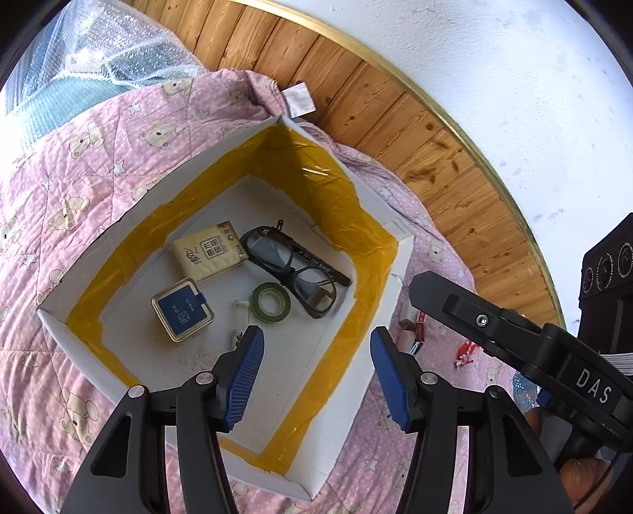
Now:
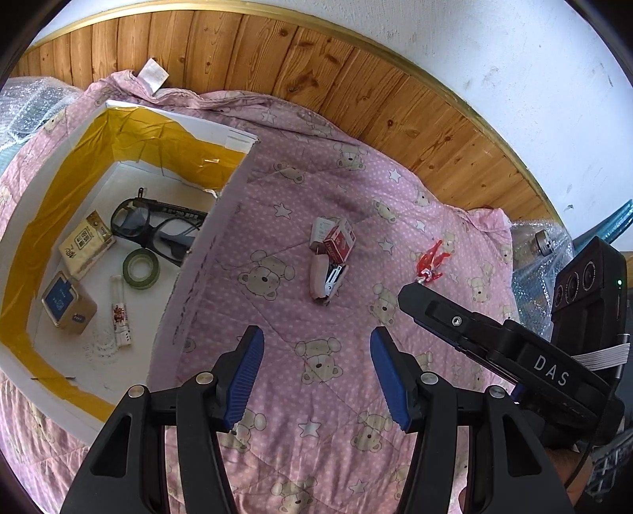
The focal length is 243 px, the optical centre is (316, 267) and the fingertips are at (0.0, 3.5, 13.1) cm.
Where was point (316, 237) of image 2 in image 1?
[408, 315]
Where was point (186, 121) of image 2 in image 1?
[358, 186]
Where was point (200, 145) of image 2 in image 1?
[359, 212]
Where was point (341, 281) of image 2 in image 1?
[417, 354]
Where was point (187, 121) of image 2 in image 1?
[359, 186]
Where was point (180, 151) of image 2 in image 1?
[334, 206]
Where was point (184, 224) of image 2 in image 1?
[320, 275]
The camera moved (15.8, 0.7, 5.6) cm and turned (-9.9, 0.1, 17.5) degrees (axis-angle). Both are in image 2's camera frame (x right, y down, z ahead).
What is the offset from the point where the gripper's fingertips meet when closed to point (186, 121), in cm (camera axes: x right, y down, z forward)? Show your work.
Match in image 1: (358, 186)
Lens distortion: too large to triangulate
Depth ≈ 20.0 cm
Right of the camera ≈ -14.0 cm
Down from the camera ≈ -15.8 cm
Offset = (right, down, depth) - fingertips = (-14.0, -15.8, 20.0) - (0.0, 3.5, 13.1) = (-14.0, -19.3, 6.9) cm
Between the fingers? no
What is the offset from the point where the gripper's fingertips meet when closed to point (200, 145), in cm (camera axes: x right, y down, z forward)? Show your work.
Match in image 1: (359, 212)
Lens distortion: too large to triangulate
Depth ≈ 23.2 cm
Right of the camera ≈ -13.4 cm
Down from the camera ≈ -14.1 cm
Offset = (right, down, depth) - fingertips = (-13.4, -14.1, 23.2) - (0.0, 3.5, 13.1) = (-13.4, -17.6, 10.1) cm
Between the fingers? no
